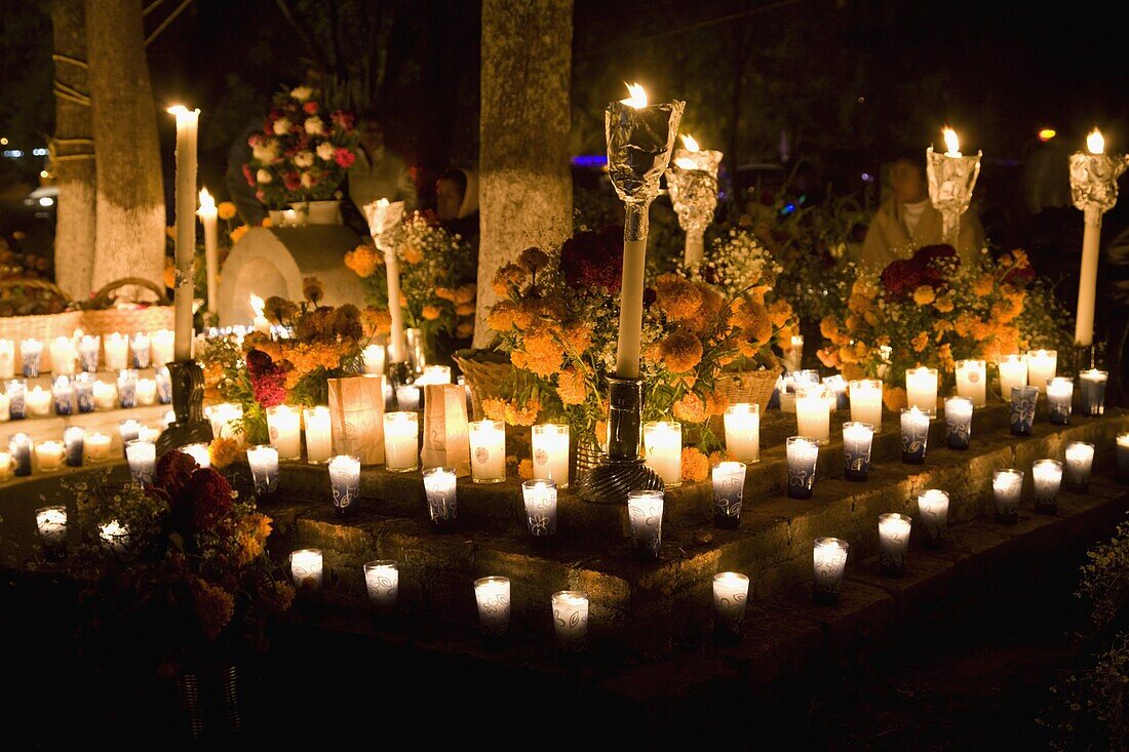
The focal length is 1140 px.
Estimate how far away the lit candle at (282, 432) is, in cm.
471.5
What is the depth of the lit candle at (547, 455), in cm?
409.0
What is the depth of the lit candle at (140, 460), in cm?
482.8
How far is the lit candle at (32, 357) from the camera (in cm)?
700.0
